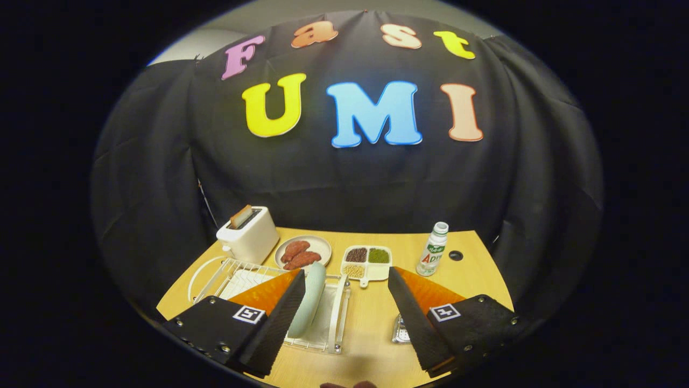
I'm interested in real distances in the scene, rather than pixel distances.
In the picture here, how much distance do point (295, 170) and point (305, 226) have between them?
11.97 inches

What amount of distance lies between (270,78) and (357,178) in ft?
2.137

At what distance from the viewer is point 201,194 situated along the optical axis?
743mm

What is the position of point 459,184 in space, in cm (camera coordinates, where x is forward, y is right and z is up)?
(65.0, 47.4, 8.1)

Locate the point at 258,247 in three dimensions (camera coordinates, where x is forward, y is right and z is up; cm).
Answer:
(51.7, -30.4, -17.6)

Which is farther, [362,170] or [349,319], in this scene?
[362,170]

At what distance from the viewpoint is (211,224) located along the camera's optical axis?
827mm

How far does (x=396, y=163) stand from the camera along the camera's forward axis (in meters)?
0.653

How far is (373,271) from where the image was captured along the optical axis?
1.546 ft

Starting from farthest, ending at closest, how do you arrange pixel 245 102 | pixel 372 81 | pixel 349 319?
1. pixel 245 102
2. pixel 372 81
3. pixel 349 319

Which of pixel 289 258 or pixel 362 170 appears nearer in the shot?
pixel 289 258

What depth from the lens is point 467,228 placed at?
733 millimetres

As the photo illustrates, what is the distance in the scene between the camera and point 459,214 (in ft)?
2.319

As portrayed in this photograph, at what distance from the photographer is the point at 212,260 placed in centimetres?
51.1

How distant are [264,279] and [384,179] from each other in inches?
23.41

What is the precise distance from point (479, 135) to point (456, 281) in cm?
65.1

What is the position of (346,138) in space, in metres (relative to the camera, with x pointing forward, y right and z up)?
(0.629, -0.010, 0.272)

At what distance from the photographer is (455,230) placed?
2.445ft

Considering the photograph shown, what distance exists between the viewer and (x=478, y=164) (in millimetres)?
597

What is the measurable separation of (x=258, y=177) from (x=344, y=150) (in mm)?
411

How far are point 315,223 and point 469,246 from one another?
0.659 metres

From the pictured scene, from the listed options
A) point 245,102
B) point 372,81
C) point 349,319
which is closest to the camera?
point 349,319

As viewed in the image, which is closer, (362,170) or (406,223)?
(362,170)
